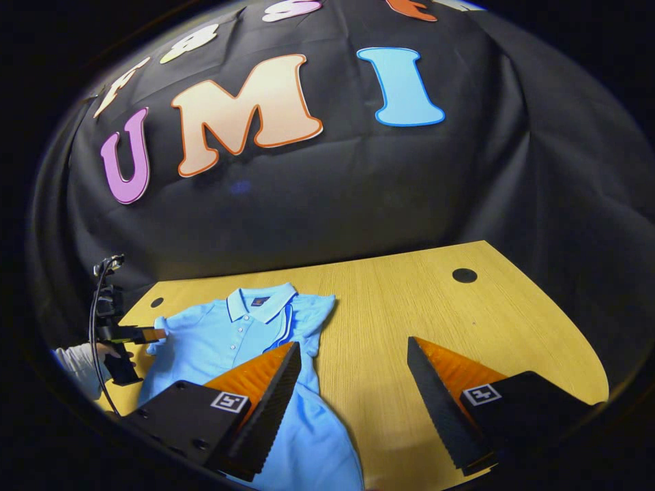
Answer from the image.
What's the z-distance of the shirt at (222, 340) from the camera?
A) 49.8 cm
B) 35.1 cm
B
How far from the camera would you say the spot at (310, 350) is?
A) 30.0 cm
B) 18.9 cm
A
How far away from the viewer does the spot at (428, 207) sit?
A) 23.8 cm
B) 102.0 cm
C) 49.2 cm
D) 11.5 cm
C
